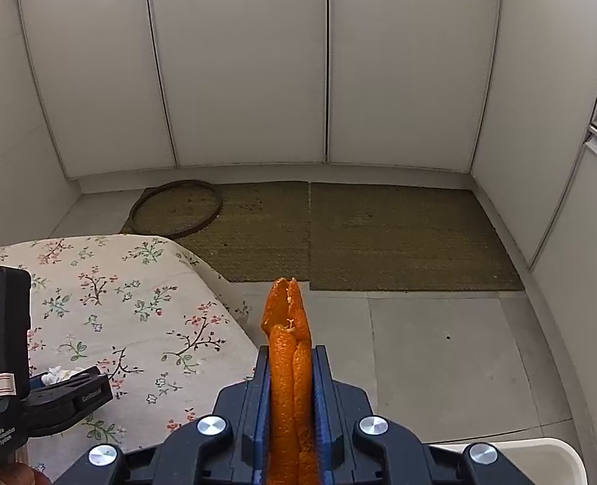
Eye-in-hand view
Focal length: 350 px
Question: i need the depth for the spot at pixel (45,380)
Answer: 0.231 m

Question: Checking: how far is the spot at pixel (457,38) from my camera right now?
Answer: 0.658 m

Question: In three-dimensional space, how far apart are the spot at pixel (200,288) and the spot at pixel (45,380)?
Answer: 0.185 m

Question: Between the spot at pixel (268,388) and the spot at pixel (89,387), how far is it?
Answer: 0.167 m

